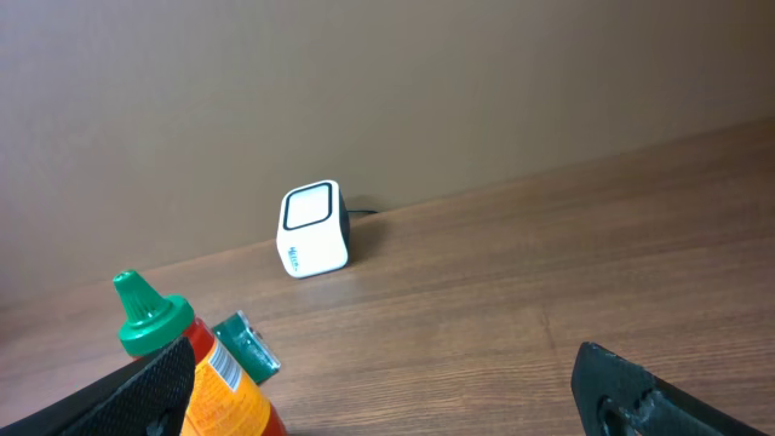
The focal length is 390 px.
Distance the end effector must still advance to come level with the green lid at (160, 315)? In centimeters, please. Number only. 10.3
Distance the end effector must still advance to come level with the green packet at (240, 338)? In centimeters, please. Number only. 26.7
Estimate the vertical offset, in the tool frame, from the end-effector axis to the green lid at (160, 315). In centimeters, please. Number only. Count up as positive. -7.0
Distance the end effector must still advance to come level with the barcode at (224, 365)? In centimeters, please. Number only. 11.6
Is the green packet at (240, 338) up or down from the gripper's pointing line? down
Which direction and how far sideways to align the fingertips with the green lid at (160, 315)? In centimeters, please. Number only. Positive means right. -12.6
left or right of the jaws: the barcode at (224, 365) left
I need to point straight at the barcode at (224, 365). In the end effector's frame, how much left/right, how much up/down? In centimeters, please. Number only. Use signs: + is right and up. (-10.3, -11.9)
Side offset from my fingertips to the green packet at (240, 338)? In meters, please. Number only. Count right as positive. -0.162
